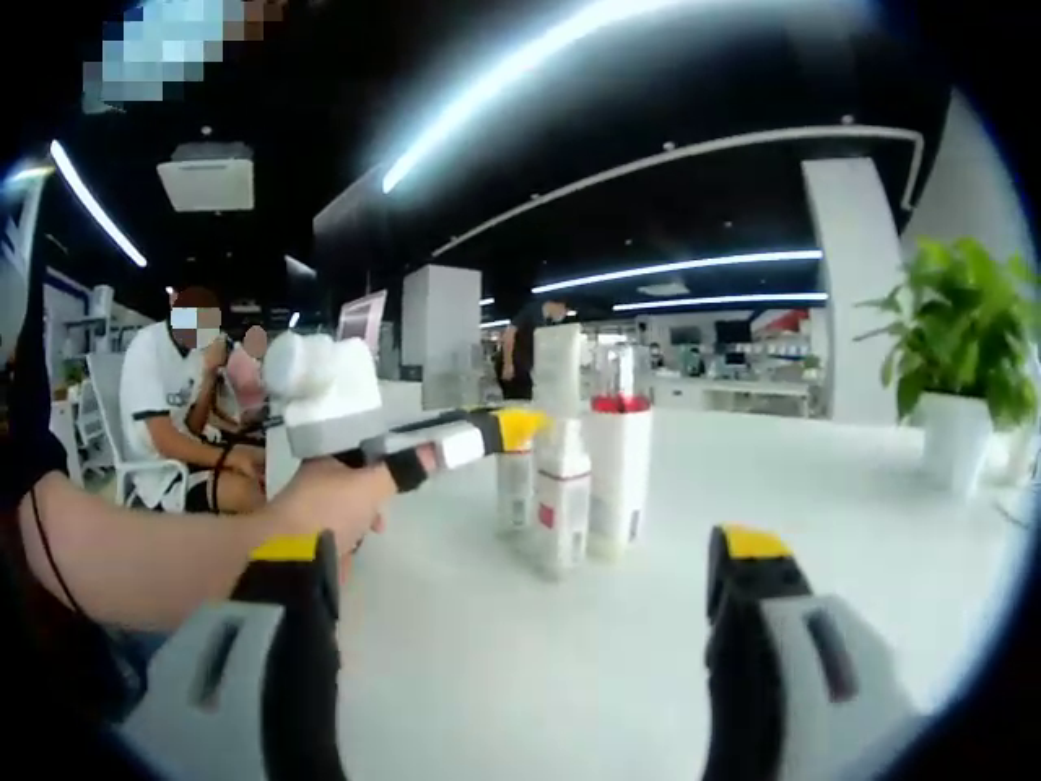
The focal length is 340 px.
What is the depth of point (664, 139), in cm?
202.9
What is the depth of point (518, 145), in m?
2.424
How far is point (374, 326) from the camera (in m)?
1.131
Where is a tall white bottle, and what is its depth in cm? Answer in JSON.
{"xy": [561, 480], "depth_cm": 20.9}
